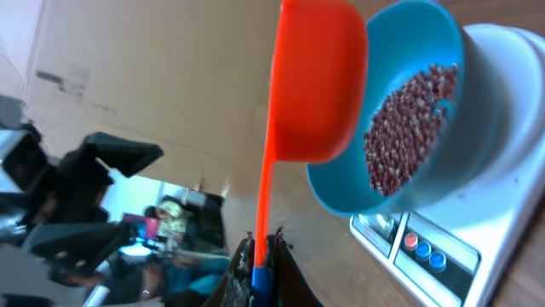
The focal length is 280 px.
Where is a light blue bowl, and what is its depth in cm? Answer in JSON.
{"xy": [419, 38], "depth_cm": 23.1}
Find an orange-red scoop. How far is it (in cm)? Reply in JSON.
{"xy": [320, 50], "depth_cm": 8.7}
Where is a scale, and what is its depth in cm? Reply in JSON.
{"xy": [444, 246], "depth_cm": 21.2}
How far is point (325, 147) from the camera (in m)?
0.095
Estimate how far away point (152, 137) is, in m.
0.950
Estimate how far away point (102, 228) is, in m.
0.235
